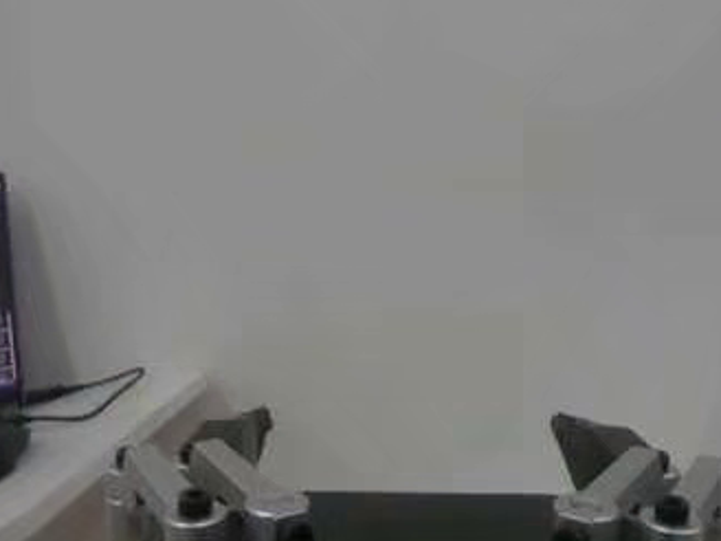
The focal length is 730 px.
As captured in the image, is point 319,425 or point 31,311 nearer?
point 319,425

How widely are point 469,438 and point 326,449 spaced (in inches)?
6.03

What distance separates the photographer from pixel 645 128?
670 millimetres

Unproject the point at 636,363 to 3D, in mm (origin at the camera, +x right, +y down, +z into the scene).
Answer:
(271, 91, 702)

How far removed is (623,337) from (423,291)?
0.662 ft

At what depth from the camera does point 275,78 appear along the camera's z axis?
743 mm

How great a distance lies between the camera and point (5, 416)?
0.74 m

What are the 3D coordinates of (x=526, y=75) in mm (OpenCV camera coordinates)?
(161, -188, 688)

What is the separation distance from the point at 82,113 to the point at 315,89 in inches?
10.44

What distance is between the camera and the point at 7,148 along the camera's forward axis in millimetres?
820

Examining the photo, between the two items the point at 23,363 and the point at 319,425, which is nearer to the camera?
the point at 319,425

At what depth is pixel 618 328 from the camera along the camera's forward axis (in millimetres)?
701

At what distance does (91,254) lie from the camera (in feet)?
2.67

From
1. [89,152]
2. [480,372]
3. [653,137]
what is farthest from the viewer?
[89,152]

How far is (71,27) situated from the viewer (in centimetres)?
78.4

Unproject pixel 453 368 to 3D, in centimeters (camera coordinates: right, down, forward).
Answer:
(9.6, 9.9, 74.1)

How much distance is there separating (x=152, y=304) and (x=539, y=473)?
0.45 meters

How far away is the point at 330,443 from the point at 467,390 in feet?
0.52

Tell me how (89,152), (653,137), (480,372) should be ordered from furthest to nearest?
(89,152), (480,372), (653,137)

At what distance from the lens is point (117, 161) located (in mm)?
793

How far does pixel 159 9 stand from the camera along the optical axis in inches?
29.92

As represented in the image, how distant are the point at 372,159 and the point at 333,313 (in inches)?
6.49

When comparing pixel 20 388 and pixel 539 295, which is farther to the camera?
pixel 20 388
